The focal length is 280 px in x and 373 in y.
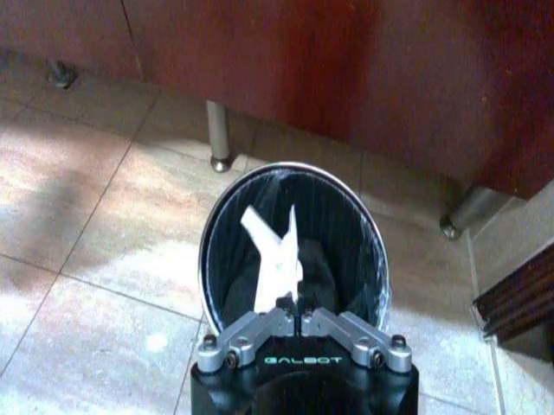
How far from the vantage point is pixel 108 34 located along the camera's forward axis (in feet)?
1.68

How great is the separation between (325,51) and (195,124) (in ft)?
1.46

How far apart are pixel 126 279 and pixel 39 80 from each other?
55.4 centimetres

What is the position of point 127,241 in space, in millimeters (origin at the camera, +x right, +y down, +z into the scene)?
(-332, 48, 613)

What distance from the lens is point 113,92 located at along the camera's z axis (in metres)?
0.79

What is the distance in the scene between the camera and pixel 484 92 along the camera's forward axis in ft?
1.41

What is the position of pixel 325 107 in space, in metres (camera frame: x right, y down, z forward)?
(0.083, -0.141, 0.506)

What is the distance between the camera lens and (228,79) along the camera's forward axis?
516 millimetres

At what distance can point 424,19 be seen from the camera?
388 millimetres

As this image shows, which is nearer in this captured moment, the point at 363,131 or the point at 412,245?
the point at 363,131

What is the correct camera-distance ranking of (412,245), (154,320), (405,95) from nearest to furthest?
(405,95) → (154,320) → (412,245)

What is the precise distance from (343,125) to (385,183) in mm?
294

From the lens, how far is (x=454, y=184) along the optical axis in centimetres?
77.5

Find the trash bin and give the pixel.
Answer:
(346, 251)

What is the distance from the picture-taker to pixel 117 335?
0.53m

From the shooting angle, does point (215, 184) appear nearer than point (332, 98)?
No

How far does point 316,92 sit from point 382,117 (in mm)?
119

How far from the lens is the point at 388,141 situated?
52.0 centimetres
